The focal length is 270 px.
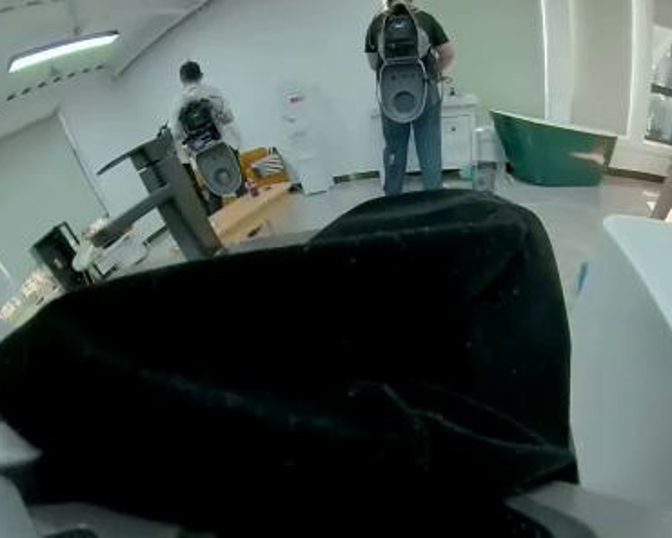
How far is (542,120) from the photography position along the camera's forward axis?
6.673 ft

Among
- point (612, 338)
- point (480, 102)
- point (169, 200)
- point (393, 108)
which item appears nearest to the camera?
point (169, 200)

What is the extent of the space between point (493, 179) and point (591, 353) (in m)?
2.09

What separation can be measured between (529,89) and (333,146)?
2.27 meters

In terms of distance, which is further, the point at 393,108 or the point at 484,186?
the point at 484,186

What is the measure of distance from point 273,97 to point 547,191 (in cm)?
316.6

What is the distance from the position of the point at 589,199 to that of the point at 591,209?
0.26 m

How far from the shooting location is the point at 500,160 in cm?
263.4

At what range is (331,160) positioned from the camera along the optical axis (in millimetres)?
3424

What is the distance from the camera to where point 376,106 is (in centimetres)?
292.4

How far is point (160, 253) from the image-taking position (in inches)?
139.49

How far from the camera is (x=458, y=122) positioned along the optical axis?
230.5cm

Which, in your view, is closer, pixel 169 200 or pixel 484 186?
pixel 169 200

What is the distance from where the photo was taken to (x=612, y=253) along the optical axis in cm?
47.9

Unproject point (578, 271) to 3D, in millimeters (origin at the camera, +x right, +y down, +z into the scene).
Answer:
(1329, -48, 1176)

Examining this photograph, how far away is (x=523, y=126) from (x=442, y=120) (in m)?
0.73

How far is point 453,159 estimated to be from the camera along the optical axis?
249.6 centimetres

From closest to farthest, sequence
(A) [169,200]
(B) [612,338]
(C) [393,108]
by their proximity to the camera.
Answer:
(A) [169,200] < (B) [612,338] < (C) [393,108]

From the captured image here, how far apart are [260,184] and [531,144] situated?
2899mm

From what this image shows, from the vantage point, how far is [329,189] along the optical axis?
3.36 metres

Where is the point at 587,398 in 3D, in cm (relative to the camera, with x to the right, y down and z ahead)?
(71.0, 34.2, 51.5)

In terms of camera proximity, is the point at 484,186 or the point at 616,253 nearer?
the point at 616,253

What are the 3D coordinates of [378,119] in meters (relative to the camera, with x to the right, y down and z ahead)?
(0.363, -1.446, 2.531)
